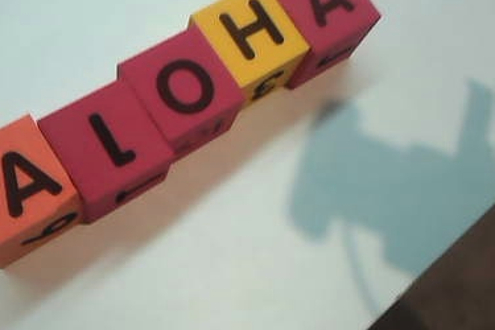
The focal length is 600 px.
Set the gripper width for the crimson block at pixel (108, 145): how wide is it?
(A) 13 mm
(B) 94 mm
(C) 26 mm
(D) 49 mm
D
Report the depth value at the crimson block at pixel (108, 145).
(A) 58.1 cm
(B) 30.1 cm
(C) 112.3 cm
B
